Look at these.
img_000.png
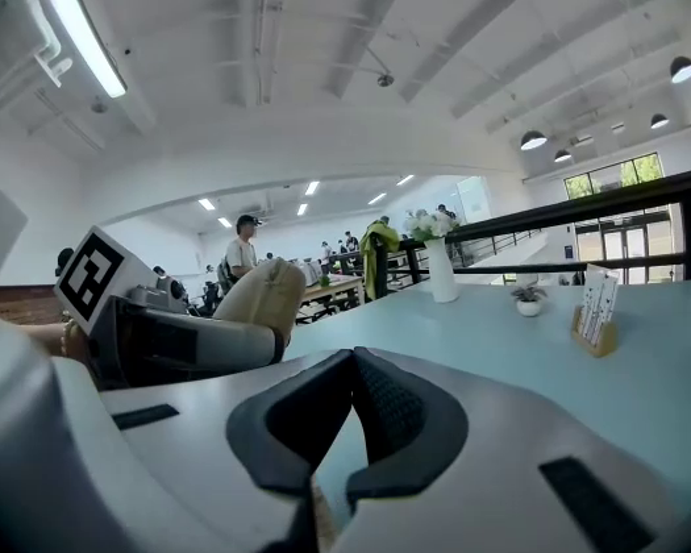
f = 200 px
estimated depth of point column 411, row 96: 2.68 metres
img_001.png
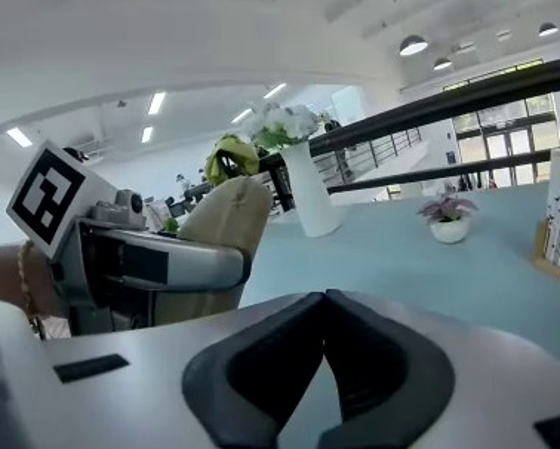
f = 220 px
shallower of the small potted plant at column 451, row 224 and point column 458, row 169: the small potted plant at column 451, row 224
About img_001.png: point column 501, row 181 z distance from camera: 4.37 metres
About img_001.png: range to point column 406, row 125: 0.55 metres
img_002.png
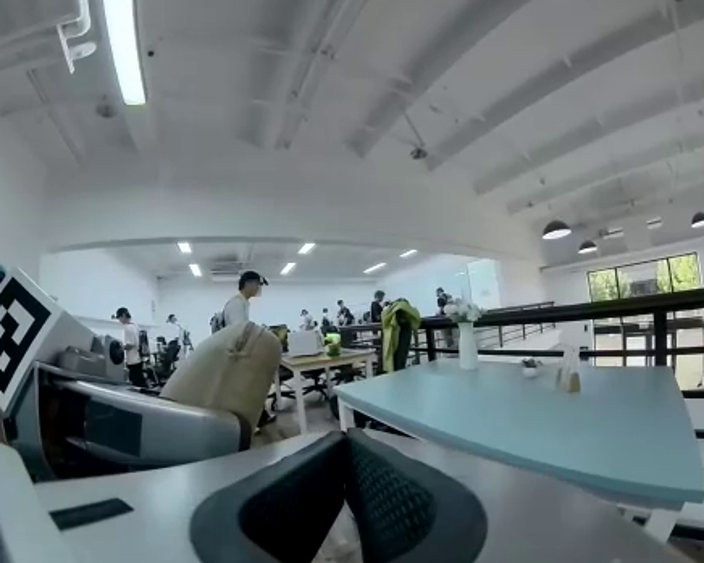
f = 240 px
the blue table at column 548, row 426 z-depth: 0.43 metres
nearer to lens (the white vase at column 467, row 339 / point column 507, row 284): the white vase at column 467, row 339
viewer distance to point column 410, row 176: 4.16 metres
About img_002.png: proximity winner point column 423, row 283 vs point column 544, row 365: point column 544, row 365
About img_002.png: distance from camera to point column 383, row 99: 2.68 metres
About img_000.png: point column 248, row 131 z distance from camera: 2.18 metres
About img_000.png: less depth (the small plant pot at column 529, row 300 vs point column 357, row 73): the small plant pot at column 529, row 300
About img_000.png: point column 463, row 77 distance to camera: 2.15 metres
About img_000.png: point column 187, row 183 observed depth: 1.97 metres
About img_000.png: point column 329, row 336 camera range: 0.68 metres
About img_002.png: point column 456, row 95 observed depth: 2.71 metres
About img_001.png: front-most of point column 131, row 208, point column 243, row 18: point column 131, row 208
